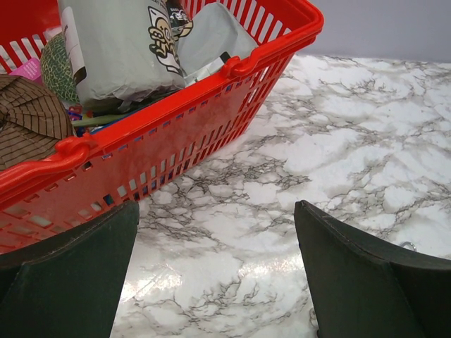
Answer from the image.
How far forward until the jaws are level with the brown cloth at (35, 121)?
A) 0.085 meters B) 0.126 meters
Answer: A)
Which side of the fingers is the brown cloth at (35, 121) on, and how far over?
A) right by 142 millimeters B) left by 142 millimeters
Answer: B)
